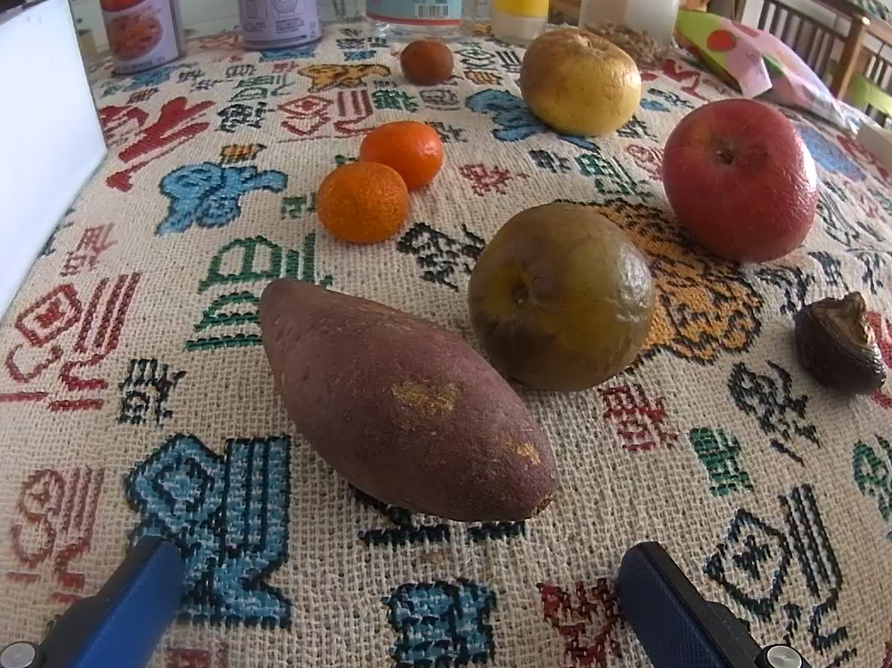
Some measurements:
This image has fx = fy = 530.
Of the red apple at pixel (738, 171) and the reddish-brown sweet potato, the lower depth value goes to the reddish-brown sweet potato.
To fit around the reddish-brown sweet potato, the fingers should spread 37 mm.
